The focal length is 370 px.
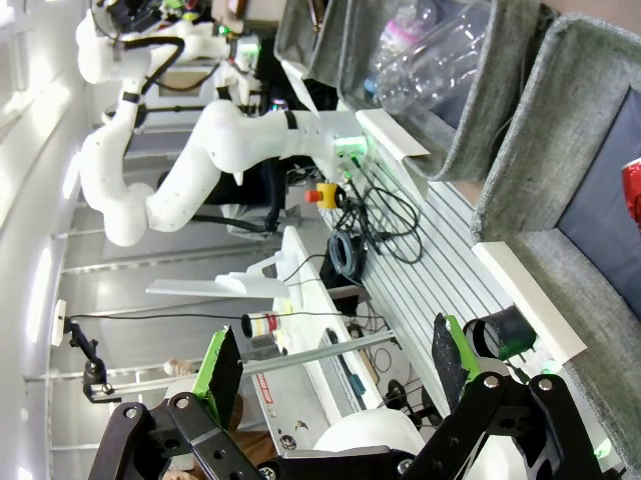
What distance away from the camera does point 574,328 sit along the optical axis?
0.707ft

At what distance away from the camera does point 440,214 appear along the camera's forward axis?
59.5 centimetres

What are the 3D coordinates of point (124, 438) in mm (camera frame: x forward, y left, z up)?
(82, 52, -52)

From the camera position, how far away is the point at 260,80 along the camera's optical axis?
1.629m

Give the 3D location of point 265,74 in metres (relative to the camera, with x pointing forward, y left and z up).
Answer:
(1.618, 0.235, 0.852)

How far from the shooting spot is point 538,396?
0.086 m

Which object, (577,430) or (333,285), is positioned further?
(333,285)

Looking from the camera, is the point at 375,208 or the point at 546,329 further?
the point at 375,208

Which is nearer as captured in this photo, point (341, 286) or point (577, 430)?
point (577, 430)

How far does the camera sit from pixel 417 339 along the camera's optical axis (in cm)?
69.6

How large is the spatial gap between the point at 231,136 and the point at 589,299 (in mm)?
697

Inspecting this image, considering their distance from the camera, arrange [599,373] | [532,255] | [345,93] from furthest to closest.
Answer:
[345,93], [532,255], [599,373]

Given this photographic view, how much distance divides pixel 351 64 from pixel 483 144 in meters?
0.265

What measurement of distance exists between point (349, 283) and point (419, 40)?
661mm

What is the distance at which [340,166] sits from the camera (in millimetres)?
857

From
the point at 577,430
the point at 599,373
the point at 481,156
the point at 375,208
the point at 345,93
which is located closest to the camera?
the point at 577,430

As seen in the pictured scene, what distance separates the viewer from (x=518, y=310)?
0.448 metres

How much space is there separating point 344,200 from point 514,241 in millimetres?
640

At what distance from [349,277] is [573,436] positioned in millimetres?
855

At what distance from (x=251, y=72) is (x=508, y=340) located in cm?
162.7

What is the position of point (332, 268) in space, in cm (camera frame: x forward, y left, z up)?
(98.3, -4.7, -4.8)

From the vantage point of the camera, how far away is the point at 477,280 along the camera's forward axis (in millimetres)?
528

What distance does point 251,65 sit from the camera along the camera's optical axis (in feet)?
5.191
